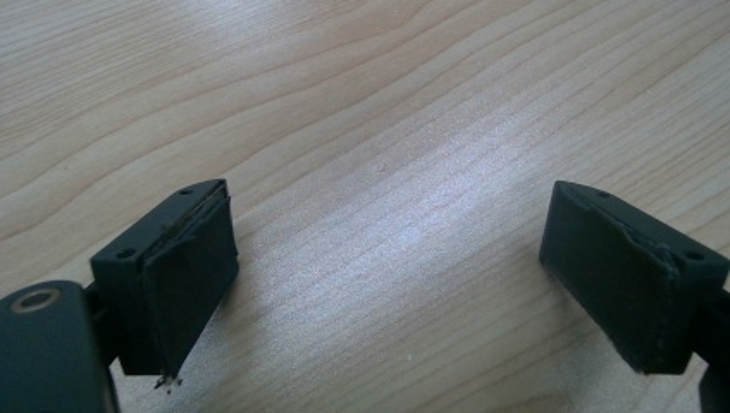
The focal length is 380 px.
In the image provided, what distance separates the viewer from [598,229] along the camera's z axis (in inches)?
3.02

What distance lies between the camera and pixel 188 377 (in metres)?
0.094

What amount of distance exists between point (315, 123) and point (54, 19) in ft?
0.354

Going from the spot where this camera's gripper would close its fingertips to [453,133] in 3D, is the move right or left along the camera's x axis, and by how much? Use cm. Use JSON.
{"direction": "right", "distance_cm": 2.0}

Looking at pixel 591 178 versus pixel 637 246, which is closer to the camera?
pixel 637 246

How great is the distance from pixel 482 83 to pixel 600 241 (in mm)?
77

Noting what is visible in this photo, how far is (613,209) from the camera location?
0.077m

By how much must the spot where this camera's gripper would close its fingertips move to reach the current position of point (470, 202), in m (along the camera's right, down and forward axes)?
(0.023, -0.003, 0.004)

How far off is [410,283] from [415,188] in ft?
0.097

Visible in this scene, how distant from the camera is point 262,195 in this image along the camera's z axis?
113mm

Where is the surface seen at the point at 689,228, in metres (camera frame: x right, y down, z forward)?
(0.101, 0.007, 0.115)

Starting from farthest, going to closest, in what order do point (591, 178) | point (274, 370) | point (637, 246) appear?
1. point (591, 178)
2. point (274, 370)
3. point (637, 246)

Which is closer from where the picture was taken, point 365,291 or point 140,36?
point 365,291

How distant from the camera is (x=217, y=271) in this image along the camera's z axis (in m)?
0.085

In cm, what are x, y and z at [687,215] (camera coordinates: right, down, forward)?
(10.2, 0.3, 11.7)

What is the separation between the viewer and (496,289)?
0.106 meters

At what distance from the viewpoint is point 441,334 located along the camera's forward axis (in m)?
0.101

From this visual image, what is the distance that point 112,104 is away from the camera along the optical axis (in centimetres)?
12.4

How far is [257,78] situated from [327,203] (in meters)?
0.054

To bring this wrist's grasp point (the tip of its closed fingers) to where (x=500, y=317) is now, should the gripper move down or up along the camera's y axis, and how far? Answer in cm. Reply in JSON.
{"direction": "down", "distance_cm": 2.9}

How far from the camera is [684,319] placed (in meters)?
0.063

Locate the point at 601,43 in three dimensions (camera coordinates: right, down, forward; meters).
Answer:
(0.091, -0.063, 0.143)

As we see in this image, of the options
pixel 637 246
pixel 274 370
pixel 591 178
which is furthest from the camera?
pixel 591 178

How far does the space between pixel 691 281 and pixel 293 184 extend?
9.5 cm

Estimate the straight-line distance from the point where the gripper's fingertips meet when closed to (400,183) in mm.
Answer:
11

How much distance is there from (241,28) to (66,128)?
68 millimetres

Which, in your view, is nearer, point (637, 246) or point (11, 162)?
point (637, 246)
